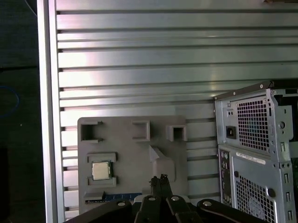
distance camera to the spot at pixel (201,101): 39.3 centimeters
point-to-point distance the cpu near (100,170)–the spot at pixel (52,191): 10.8 centimeters
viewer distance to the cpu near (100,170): 35.0 centimeters
